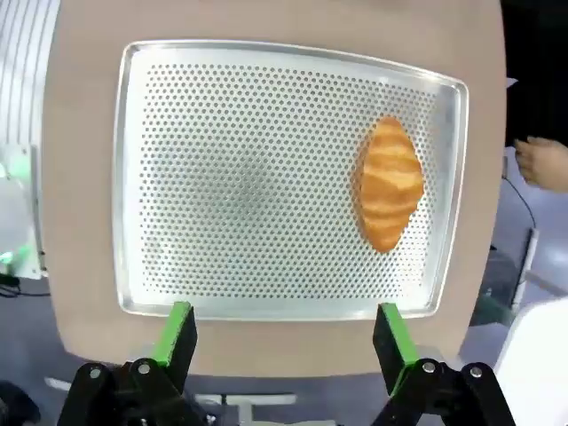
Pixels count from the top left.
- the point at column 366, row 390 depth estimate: 149.9 cm
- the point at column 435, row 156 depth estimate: 35.5 cm
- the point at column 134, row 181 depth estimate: 32.2 cm
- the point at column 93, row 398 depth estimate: 7.0 cm
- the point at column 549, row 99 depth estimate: 41.3 cm
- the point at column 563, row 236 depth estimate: 148.9 cm
